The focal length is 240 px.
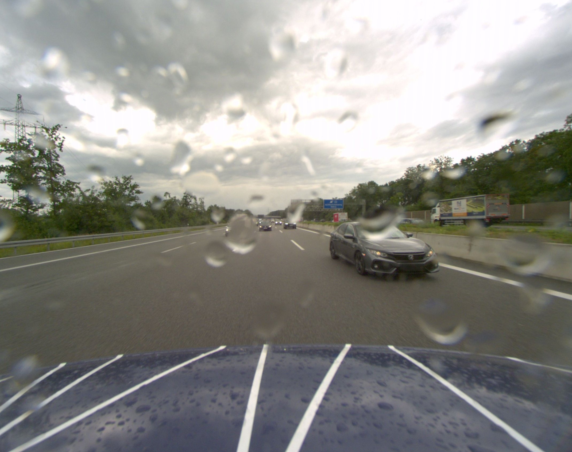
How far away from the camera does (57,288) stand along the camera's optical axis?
6.01 metres

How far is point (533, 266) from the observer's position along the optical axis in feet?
22.0

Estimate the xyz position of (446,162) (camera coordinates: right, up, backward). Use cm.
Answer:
(3556, 1419, -5796)

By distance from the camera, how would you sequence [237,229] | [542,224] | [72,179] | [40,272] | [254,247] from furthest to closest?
[542,224] > [72,179] > [237,229] > [254,247] > [40,272]

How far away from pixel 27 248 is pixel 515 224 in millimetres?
50506

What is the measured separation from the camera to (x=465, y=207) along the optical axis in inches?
1284

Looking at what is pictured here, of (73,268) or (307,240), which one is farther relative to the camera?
(307,240)

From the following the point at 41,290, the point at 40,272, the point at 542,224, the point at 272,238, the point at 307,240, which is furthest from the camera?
the point at 542,224

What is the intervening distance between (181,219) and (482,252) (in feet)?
170

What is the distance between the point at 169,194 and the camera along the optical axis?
65.7m

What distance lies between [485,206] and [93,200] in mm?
44679

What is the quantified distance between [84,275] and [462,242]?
42.4 ft

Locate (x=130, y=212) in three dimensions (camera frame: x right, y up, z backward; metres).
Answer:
(-22.91, 1.89, -33.48)

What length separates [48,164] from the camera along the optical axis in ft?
81.4

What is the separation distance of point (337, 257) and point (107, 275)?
25.5 ft

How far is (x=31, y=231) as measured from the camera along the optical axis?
18.7 metres

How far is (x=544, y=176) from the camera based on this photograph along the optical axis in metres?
36.9

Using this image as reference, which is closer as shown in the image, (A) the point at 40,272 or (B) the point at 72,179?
(A) the point at 40,272

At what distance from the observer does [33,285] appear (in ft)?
20.8

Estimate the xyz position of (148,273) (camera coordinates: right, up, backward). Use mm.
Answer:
(-4613, -1580, -7690)

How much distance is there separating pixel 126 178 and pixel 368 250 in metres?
41.7

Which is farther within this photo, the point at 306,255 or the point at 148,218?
the point at 148,218

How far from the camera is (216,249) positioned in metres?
13.9
